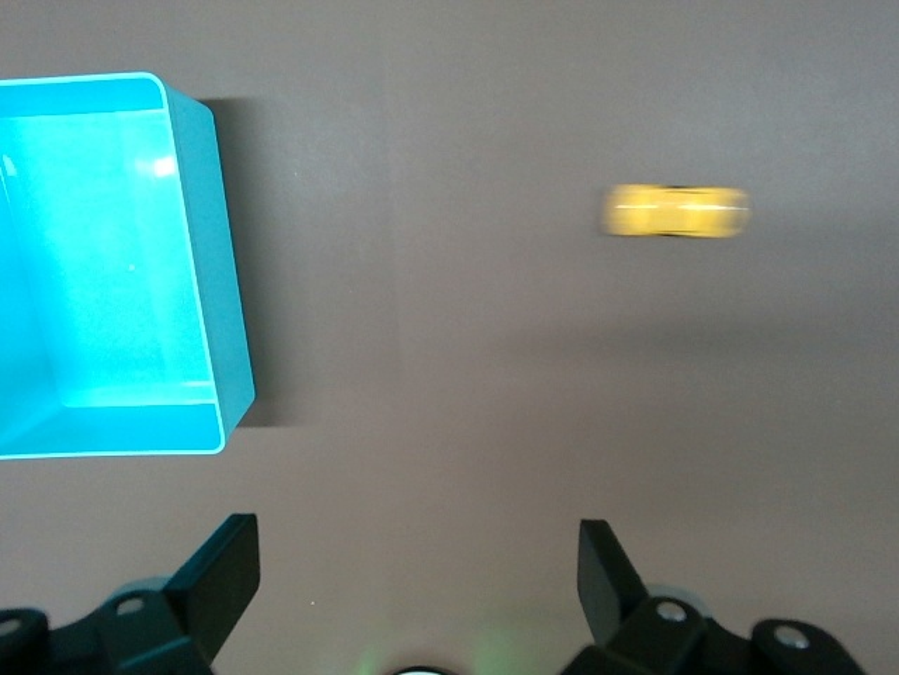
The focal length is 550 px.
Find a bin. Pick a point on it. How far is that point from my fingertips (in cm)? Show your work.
Where the fingertips would meet: pixel (419, 549), depth ≈ 16.4 cm
Bin: pixel (198, 281), depth ≈ 46.6 cm
Ahead = object depth − fingertip depth = 46.6 − 16.4 = 30.2 cm
Right of the fingertips ≈ -20.9 cm
Down from the fingertips ≈ -11.5 cm
Distance = √(ahead² + right² + down²) = √(30.2² + (-20.9)² + (-11.5)²) = 38.5 cm
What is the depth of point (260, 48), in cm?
49.3
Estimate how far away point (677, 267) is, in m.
0.54
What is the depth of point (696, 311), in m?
0.55
